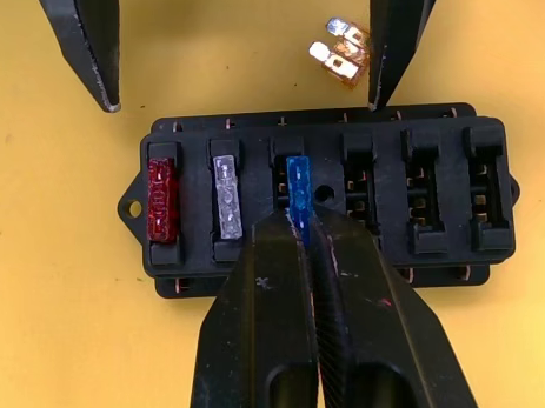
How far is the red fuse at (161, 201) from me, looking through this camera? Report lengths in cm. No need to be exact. roughly 11 centimeters
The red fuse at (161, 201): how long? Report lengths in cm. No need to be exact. roughly 2 centimeters
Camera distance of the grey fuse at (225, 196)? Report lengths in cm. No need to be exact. roughly 11 centimeters
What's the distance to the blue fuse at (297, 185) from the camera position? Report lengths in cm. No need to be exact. roughly 10 centimeters
